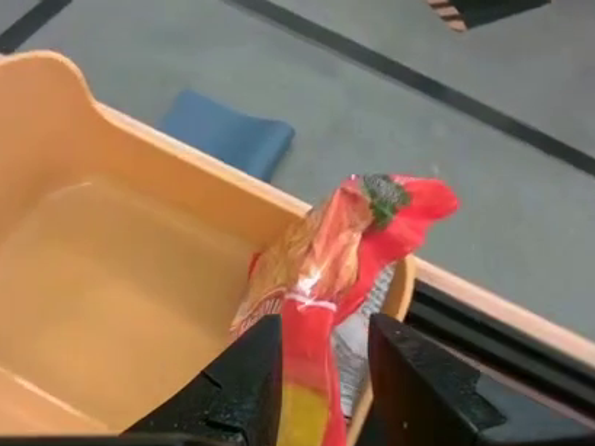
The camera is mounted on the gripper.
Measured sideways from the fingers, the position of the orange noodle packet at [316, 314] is 0.004 metres left.
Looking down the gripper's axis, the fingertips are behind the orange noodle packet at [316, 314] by 0.019 metres.
